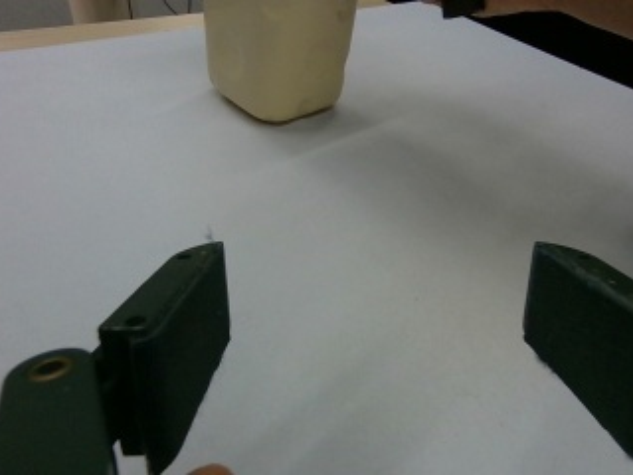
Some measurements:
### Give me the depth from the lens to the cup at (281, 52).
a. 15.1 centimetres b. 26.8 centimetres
b

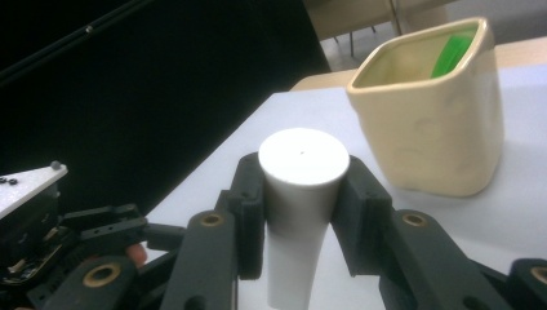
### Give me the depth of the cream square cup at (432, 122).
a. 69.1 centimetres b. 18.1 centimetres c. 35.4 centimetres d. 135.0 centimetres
b

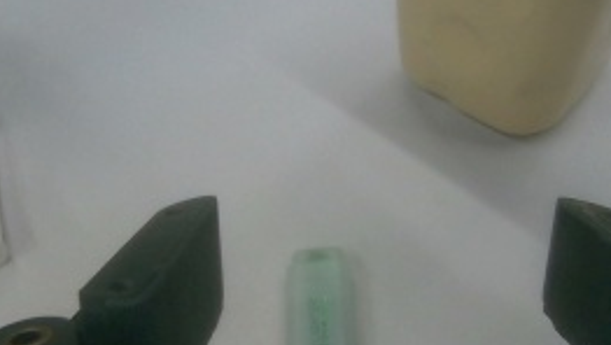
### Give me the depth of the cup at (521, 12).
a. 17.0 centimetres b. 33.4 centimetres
a

